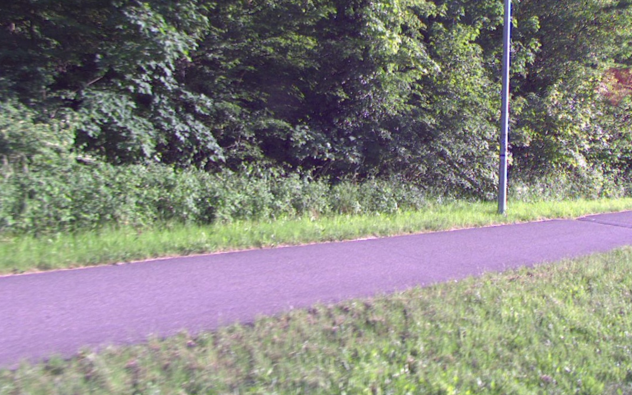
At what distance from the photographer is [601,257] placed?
858cm

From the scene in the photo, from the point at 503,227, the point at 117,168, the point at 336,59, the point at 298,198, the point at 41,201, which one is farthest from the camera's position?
the point at 336,59

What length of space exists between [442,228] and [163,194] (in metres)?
5.25

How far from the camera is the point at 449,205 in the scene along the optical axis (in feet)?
44.6

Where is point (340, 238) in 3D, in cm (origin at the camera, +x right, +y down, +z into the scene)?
(40, 65, 963)

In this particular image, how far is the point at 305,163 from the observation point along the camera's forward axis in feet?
44.8

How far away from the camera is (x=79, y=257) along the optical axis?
7.17 metres

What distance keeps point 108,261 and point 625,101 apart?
22.1m

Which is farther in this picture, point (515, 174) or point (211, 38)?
point (515, 174)

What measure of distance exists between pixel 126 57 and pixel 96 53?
61cm

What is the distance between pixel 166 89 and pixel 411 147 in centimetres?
582

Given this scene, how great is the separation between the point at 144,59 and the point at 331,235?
13.3ft

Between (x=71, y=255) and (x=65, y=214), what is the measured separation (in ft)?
3.94

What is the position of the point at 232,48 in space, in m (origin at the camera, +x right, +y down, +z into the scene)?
(-1.74, -2.98, 12.05)

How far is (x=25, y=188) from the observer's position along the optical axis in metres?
8.03

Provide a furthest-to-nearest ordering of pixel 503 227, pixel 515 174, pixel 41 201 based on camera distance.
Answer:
1. pixel 515 174
2. pixel 503 227
3. pixel 41 201

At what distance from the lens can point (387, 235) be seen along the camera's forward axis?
33.3 feet

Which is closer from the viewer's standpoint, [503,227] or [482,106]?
[503,227]

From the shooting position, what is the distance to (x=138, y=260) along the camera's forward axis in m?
7.49

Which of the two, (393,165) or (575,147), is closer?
(393,165)

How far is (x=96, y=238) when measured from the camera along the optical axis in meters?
8.09

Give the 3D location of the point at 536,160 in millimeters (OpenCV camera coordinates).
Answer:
(6532, -1048, 17130)

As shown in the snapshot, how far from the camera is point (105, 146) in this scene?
10708 millimetres
